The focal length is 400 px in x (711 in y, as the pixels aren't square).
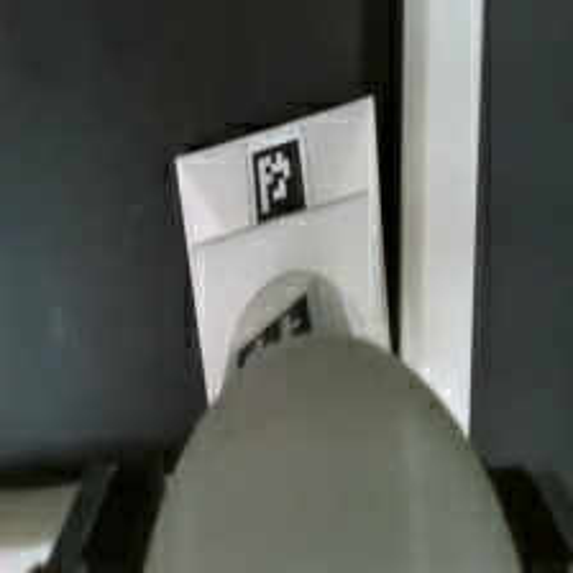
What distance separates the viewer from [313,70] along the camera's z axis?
0.177 m

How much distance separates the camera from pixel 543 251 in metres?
0.191

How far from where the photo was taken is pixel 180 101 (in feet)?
0.582

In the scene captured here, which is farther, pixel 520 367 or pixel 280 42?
pixel 520 367

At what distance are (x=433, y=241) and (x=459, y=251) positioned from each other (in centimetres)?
1.0

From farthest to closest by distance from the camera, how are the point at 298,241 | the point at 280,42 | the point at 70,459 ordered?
the point at 70,459
the point at 280,42
the point at 298,241

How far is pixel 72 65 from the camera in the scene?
0.174m

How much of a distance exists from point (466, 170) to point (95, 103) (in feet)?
0.507

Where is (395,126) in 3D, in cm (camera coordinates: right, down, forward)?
(4.7, -3.9, 18.2)

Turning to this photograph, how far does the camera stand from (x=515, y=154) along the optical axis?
185 mm

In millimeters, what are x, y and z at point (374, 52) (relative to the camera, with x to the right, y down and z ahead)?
(37, -56, 177)

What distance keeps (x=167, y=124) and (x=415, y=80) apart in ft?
0.347

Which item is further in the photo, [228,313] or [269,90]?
[269,90]

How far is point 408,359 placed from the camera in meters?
0.176

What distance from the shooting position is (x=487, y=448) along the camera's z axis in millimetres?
203

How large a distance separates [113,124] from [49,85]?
0.028 metres

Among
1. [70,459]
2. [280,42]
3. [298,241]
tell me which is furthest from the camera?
[70,459]

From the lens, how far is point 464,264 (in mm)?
159

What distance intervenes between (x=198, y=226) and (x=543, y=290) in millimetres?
162

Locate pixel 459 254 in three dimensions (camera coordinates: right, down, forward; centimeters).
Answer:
(6.6, -0.6, 15.9)

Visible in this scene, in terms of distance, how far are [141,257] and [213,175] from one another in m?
0.042

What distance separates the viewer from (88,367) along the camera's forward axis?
0.628 ft
